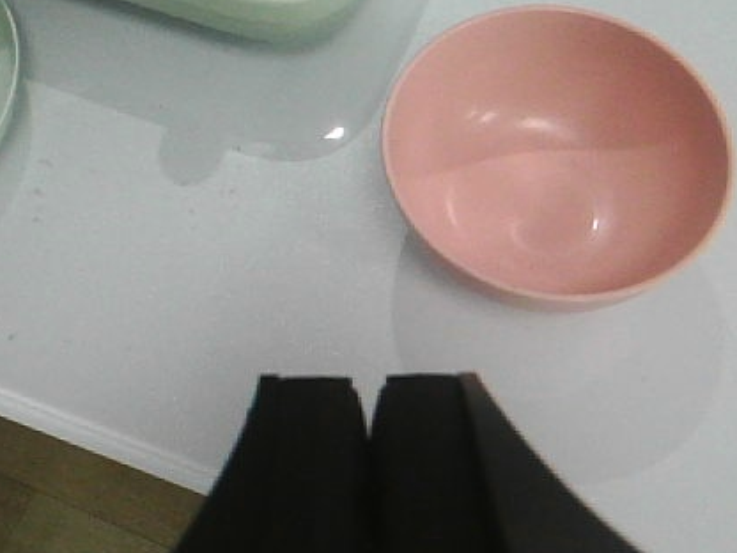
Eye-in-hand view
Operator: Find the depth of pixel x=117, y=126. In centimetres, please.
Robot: 41.0 centimetres
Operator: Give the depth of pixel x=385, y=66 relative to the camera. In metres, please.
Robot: 0.426 metres
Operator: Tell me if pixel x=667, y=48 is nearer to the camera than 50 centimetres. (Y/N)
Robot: Y
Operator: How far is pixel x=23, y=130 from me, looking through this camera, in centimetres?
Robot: 40.8 centimetres
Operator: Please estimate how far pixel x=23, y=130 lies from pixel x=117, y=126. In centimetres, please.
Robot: 4.4 centimetres
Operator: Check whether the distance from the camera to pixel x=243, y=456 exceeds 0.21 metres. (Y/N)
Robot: N
